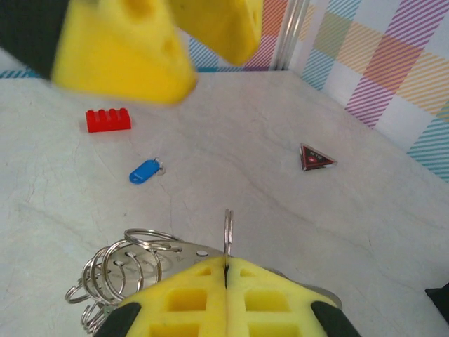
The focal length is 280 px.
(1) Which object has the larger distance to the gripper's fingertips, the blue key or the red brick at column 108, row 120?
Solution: The red brick
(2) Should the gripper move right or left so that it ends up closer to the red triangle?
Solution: Right
